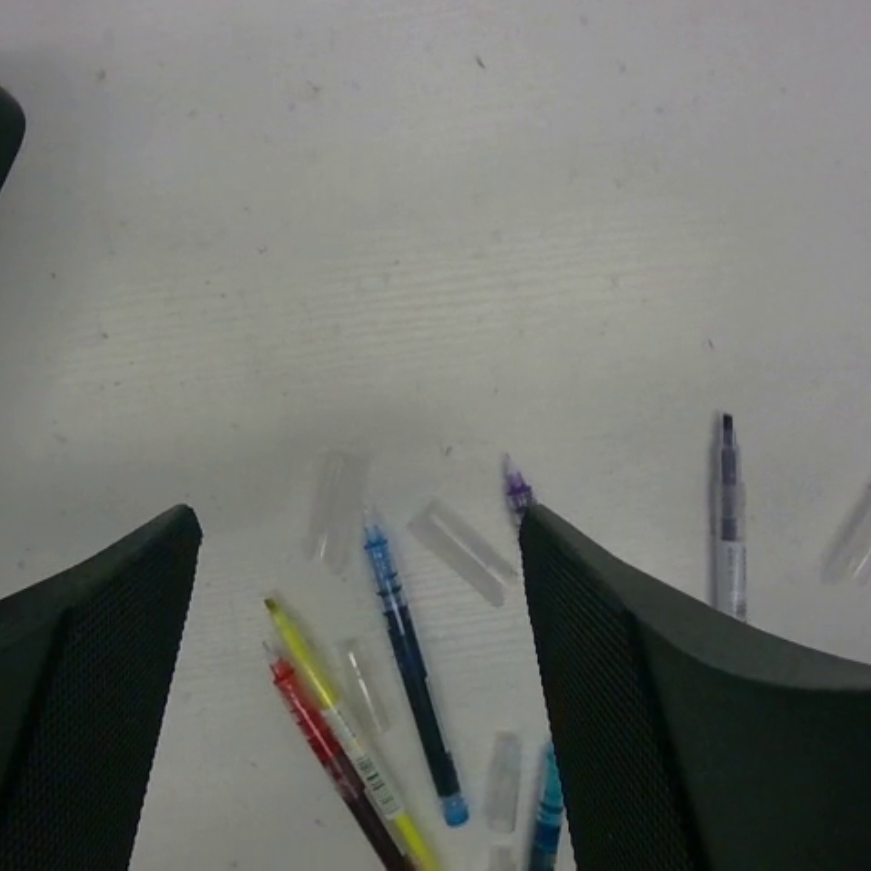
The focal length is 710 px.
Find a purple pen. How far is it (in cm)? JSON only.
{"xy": [518, 492], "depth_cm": 25.5}
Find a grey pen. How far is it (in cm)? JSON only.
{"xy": [729, 492], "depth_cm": 25.4}
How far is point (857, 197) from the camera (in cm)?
25.2
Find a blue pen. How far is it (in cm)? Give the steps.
Position in the image: (401, 633)
Endpoints: (367, 515), (458, 824)
Span in pixels = √((458 - 367)² + (824 - 515)²) = 322 px
Physical span ≈ 12.0 cm
Distance from the camera = focal length · physical span / span in pixels = 710 · 12.0 / 322 = 26.5 cm
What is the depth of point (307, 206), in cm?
25.2
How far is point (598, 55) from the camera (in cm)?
24.9
